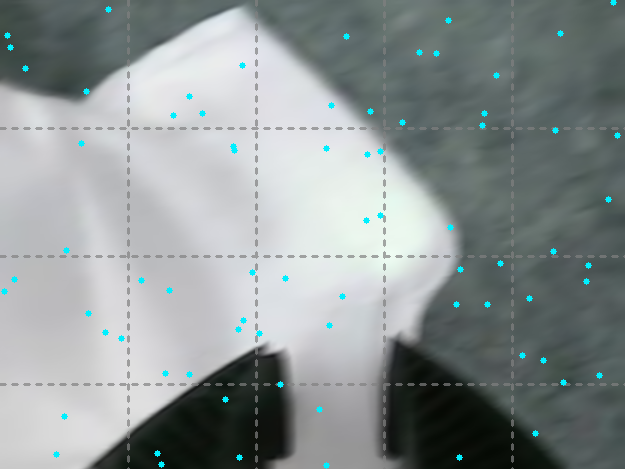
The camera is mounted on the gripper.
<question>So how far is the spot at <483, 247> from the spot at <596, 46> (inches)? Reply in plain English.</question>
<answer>The distance separating the spot at <483, 247> and the spot at <596, 46> is roughly 1.8 inches.</answer>
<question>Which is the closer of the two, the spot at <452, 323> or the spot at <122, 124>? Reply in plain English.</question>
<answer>Of the spot at <452, 323> and the spot at <122, 124>, nearest the camera position is the spot at <122, 124>.</answer>
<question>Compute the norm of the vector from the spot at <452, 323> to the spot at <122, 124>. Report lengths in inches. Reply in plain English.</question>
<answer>The vector from the spot at <452, 323> to the spot at <122, 124> has a length of 3.1 inches.</answer>
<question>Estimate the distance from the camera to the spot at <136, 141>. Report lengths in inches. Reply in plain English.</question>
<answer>As far as I can tell, the spot at <136, 141> is 5.1 inches from the camera.</answer>
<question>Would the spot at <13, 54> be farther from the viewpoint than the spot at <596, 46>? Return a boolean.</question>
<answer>false</answer>
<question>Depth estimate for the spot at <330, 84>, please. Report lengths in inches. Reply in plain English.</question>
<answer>The range from the camera to the spot at <330, 84> is 5.6 inches.</answer>
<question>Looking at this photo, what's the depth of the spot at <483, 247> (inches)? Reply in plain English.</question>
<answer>The z-distance from the camera to the spot at <483, 247> is 6.4 inches.</answer>
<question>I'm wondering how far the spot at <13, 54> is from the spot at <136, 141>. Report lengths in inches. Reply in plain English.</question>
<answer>Measured point to point, the spot at <136, 141> and the spot at <13, 54> are 0.9 inches apart.</answer>
